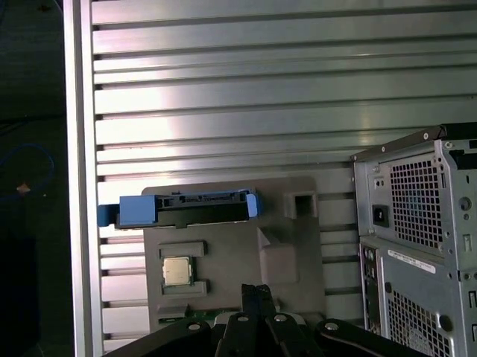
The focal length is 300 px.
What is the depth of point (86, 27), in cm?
38.0
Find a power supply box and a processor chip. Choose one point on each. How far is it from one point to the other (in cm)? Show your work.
Power supply box: pixel (416, 181), depth ≈ 26.0 cm
Processor chip: pixel (176, 268), depth ≈ 34.7 cm
Offset in the image plane ≈ 25.3 cm
Depth offset = 34.7 - 26.0 = 8.7 cm
Straight-line distance = sqrt(offset in the image plane^2 + depth offset^2) = sqrt(25.3^2 + 8.7^2) = 26.8 cm
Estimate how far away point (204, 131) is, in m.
0.374
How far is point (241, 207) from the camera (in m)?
0.216
